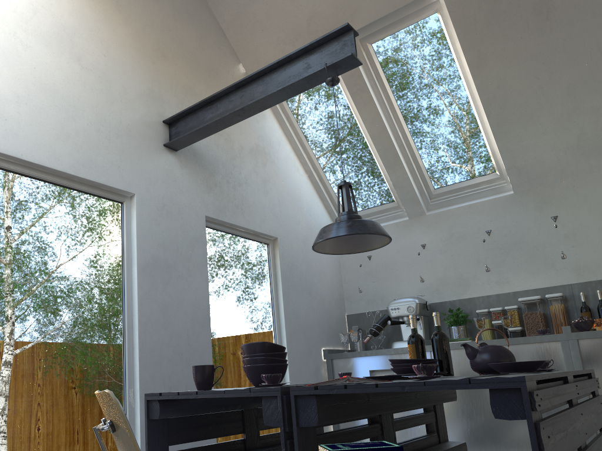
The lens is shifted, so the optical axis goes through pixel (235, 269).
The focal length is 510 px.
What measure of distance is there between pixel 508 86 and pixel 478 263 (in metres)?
1.55

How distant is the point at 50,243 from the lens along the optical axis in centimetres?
307

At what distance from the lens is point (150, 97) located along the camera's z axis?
3.84 m

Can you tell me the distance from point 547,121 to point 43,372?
13.8ft

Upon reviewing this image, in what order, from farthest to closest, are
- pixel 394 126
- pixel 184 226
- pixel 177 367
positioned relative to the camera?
pixel 394 126 → pixel 184 226 → pixel 177 367

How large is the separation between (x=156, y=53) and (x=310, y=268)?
96.0 inches

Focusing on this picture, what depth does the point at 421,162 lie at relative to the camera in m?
4.97

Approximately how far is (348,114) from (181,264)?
243cm

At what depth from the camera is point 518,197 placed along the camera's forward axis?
4598mm

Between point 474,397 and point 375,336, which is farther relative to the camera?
point 375,336

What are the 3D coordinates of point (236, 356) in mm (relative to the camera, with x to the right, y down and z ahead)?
(-19, 701, 4148)

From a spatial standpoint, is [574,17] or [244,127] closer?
[574,17]

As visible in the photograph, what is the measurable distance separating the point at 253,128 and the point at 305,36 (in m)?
0.91

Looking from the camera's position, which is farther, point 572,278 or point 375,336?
point 375,336

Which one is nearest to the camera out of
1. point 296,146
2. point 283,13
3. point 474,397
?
point 474,397

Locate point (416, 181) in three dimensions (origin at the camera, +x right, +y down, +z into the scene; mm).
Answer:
(1760, -857, 5027)

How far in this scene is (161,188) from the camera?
3753mm

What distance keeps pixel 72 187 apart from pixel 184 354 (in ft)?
4.44

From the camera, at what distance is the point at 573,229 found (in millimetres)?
4293

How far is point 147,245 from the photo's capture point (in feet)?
11.6

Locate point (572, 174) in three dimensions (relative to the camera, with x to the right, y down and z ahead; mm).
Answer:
(2828, -801, 4322)

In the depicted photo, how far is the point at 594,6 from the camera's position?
141 inches

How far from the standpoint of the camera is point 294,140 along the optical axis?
5.29 m
